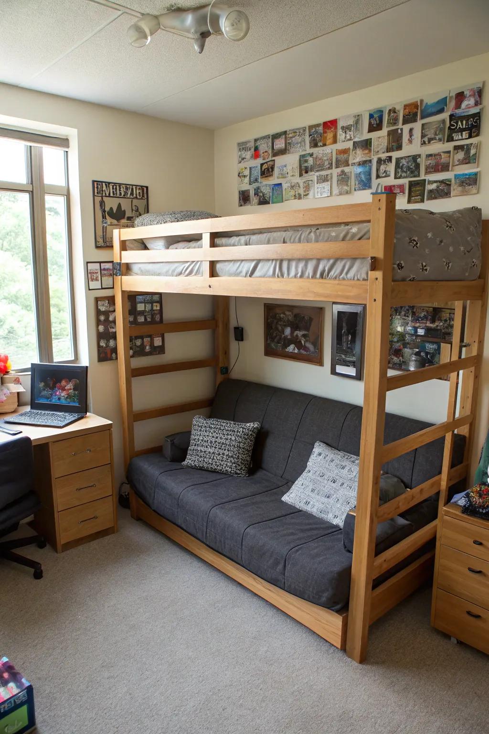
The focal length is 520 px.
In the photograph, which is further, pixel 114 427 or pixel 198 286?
pixel 114 427

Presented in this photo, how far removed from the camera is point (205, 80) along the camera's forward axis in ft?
9.16

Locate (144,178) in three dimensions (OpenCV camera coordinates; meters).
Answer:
(-0.68, -1.30, 3.58)

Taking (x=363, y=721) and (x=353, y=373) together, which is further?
(x=353, y=373)

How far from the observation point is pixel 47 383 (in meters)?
3.22

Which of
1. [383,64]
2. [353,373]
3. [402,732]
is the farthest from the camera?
[353,373]

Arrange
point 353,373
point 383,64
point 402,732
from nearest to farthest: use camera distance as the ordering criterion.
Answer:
point 402,732 → point 383,64 → point 353,373

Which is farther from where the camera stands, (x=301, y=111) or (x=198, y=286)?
(x=301, y=111)

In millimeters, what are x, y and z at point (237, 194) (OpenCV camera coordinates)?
(-54, -1250, 3777)

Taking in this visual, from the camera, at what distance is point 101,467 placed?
3125 mm

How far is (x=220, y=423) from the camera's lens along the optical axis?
3.42 m

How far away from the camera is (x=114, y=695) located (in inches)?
79.8

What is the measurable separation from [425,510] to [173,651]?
4.44 ft

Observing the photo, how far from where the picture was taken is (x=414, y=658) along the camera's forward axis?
2.21 metres

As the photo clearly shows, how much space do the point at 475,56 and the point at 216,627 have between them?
2.92 m

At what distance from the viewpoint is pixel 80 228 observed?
10.9 feet

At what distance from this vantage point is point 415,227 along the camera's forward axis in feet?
6.54

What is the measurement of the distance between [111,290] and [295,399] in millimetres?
1425

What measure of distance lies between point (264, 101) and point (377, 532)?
255 cm

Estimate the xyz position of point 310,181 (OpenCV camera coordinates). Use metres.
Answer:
(0.41, -1.15, 3.24)

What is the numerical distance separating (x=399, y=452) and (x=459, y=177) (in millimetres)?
1406

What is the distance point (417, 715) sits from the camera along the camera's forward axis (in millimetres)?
1925

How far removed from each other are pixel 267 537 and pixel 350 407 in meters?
0.98
